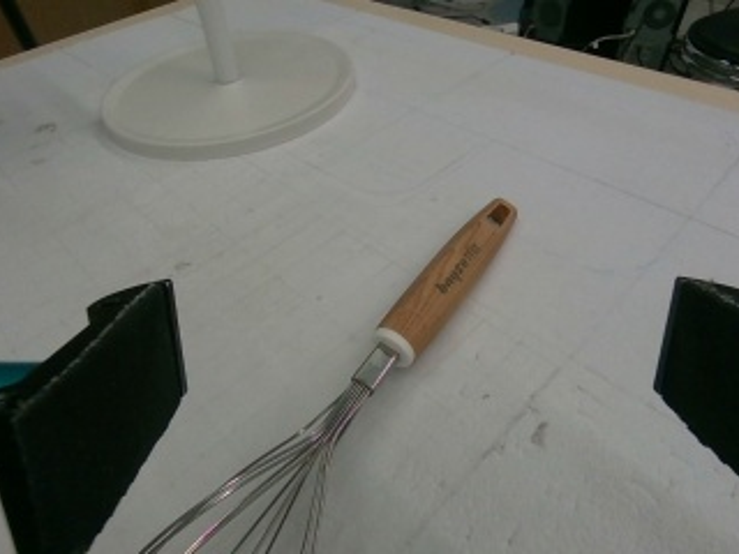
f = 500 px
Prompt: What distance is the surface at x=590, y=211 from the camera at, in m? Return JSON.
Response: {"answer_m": 0.275}

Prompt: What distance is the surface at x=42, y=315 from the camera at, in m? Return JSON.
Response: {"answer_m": 0.253}

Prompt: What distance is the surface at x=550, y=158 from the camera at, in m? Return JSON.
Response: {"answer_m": 0.314}

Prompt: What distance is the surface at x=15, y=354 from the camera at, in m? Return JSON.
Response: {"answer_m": 0.236}

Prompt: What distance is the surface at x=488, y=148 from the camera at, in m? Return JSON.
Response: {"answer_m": 0.327}

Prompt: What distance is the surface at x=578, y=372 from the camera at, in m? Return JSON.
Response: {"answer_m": 0.204}

